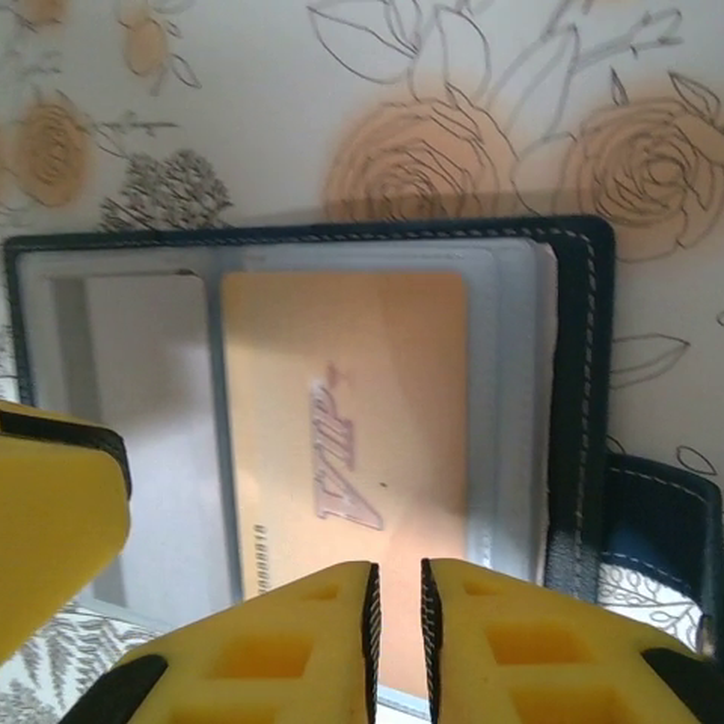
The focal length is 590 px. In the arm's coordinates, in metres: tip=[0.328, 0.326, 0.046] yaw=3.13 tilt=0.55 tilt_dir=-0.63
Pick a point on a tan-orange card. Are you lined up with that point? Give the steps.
Tan-orange card: pixel (346, 453)
Spot straight below the gripper: (449, 535)
Gap right in the picture ≈ -0.021 m
Gap up in the picture ≈ 0.015 m
Picture right, in the arm's axes = (cos(yaw), sin(yaw)) = (cos(3.13), sin(3.13)) = (-1.000, 0.012)
Picture up, in the arm's axes = (-sin(yaw), cos(yaw)) = (-0.012, -1.000)
Move = gap right × picture right + gap up × picture up = -0.021 × (-1.000, 0.012) + 0.015 × (-0.012, -1.000) = (0.021, -0.015) m
Target = tip + move = (0.328, 0.326) + (0.021, -0.015) = (0.349, 0.311) m
Length of the move = √(0.021² + (-0.015)²) = 0.026 m
Lined up (within 0.02 m)? 0.026 ≥ 0.02, so no
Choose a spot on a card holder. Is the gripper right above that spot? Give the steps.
Card holder: pixel (576, 377)
Spot straight below the gripper: (449, 535)
Gap right in the picture ≈ 0.022 m
Gap up in the picture ≈ 0.031 m
Picture right, in the arm's axes = (cos(yaw), sin(yaw)) = (cos(3.13), sin(3.13)) = (-1.000, 0.012)
Picture up, in the arm's axes = (-sin(yaw), cos(yaw)) = (-0.012, -1.000)
Move = gap right × picture right + gap up × picture up = 0.022 × (-1.000, 0.012) + 0.031 × (-0.012, -1.000) = (-0.022, -0.031) m
Target = tip + move = (0.328, 0.326) + (-0.022, -0.031) = (0.306, 0.295) m
Length of the move = √((-0.022)² + (-0.031)²) = 0.038 m
Lined up (within 0.02 m)? 0.038 ≥ 0.02, so no
